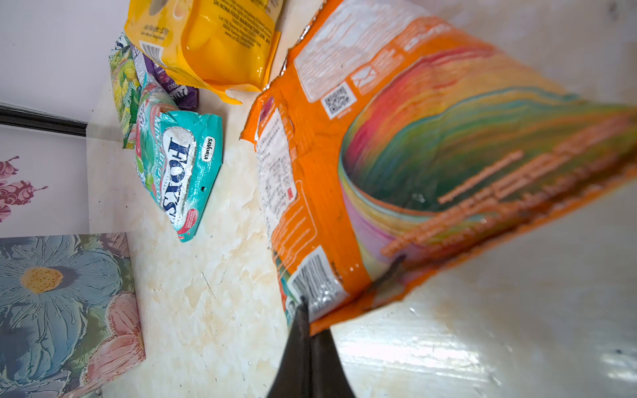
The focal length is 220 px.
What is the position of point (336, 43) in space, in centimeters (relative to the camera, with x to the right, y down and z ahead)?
(1.5, -7.3, 11.9)

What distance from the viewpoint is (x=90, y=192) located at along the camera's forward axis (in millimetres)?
616

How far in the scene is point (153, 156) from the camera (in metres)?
0.241

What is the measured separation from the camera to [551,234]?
0.291 feet

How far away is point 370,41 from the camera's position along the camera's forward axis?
105mm

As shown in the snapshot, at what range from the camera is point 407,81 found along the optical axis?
0.294ft

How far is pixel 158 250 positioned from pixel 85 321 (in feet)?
0.421

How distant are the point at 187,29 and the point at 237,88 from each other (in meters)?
0.046

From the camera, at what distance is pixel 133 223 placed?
0.395m

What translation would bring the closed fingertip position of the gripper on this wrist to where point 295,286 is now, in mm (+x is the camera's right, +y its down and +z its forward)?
(-5, -10, 5)

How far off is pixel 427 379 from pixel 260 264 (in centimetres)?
13.1

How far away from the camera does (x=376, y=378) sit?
0.428 ft

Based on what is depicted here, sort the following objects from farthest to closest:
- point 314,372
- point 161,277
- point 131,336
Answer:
point 131,336
point 161,277
point 314,372

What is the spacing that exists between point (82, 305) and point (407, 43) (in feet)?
1.551

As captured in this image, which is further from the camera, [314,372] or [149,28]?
[149,28]

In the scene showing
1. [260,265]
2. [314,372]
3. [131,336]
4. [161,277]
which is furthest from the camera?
[131,336]

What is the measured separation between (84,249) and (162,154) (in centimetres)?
27.7

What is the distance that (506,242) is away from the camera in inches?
3.81

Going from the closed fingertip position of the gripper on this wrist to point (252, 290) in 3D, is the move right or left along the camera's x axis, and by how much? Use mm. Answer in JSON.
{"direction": "left", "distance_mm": 48}

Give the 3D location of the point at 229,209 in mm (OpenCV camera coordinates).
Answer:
(-78, 19, 219)

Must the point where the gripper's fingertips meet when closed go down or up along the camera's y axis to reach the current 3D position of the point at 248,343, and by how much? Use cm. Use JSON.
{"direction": "down", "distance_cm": 7.8}

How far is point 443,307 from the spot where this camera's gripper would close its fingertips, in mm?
70

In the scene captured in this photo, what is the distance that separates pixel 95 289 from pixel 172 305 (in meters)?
0.149

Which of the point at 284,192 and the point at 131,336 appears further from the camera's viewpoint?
the point at 131,336

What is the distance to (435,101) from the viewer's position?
83mm

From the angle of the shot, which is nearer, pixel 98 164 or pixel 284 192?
pixel 284 192

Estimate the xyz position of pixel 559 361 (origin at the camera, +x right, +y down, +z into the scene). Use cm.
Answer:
(9.8, 6.3, 8.7)
